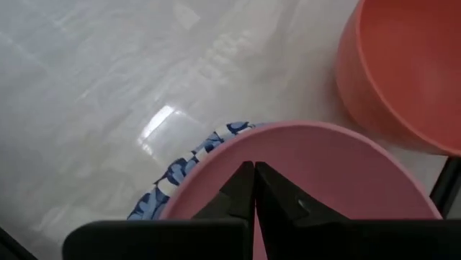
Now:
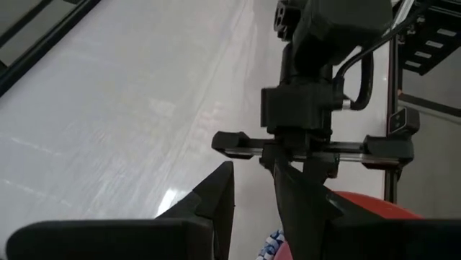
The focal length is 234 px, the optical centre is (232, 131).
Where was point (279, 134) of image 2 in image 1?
moved
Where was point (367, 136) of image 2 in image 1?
moved
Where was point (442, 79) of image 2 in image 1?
out of view
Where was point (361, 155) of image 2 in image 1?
moved
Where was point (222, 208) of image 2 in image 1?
on the gripper
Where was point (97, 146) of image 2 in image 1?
out of view
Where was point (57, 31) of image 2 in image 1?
out of view
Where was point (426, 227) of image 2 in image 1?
on the gripper
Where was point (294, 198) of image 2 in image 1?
on the gripper
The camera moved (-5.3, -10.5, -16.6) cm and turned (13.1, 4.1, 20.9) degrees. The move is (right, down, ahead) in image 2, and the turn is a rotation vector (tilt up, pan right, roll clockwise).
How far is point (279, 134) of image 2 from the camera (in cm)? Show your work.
In image 1: it moved, so can't triangulate
Depth by eye ≈ 21.3 cm
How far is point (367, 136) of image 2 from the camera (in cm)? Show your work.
In image 1: it moved, so can't triangulate
Depth by eye ≈ 21.3 cm
